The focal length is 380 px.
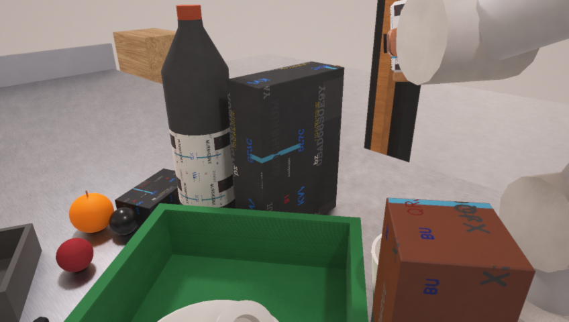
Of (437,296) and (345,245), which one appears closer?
(437,296)

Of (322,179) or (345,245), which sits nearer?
(345,245)

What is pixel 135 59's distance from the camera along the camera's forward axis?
8.025 feet

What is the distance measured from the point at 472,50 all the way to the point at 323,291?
0.304 m

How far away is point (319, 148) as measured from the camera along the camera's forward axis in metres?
0.544

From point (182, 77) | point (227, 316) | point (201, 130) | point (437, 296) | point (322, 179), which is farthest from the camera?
point (322, 179)

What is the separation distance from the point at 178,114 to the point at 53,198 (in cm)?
33.4

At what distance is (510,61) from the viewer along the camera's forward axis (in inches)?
13.83

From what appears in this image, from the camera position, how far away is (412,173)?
734 mm

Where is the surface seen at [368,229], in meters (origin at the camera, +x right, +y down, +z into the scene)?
(0.126, 0.103, 0.571)

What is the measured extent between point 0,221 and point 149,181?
0.757ft

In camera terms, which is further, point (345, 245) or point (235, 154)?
point (235, 154)

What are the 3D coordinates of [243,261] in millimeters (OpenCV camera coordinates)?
(-54, 133, 505)

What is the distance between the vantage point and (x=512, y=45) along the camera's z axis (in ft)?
1.056

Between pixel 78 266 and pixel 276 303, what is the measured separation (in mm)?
253

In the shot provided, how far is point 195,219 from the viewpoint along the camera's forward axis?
48.7 centimetres

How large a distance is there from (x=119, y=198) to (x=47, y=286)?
0.513ft

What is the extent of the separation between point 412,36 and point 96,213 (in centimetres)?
47.2

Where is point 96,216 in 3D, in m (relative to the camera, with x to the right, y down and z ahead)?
(-0.268, 0.079, 0.544)

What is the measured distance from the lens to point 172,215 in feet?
1.607

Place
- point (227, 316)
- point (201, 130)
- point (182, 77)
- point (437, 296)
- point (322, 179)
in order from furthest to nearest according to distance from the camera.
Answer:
point (322, 179)
point (201, 130)
point (182, 77)
point (227, 316)
point (437, 296)

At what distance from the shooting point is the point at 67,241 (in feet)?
1.582

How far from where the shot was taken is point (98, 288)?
0.363 m
